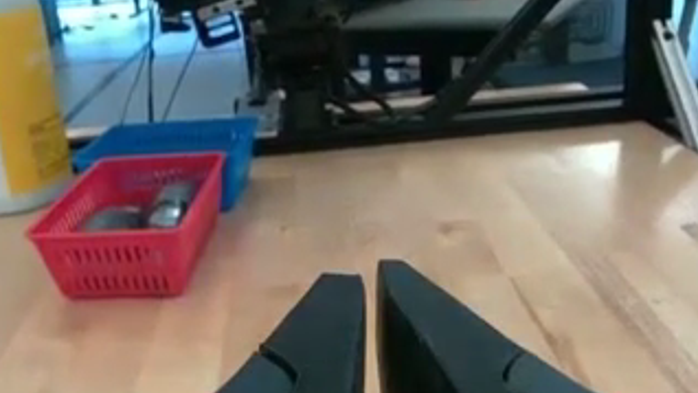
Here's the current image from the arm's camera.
Is it the case that pixel 595,93 is closer to the camera than pixel 475,25?
a. Yes b. No
a. Yes
From this vantage point, how far off is pixel 124,205?
a. 33.2 centimeters b. 60.2 centimeters
b. 60.2 centimeters
For this image, is the camera closer to pixel 317,383 or not, when compared with pixel 91,25?
a. Yes b. No
a. Yes
From where this photo was taken, how far away is pixel 492,9?
a. 72.7 centimeters b. 105.7 centimeters c. 50.1 centimeters d. 153.6 centimeters
b. 105.7 centimeters
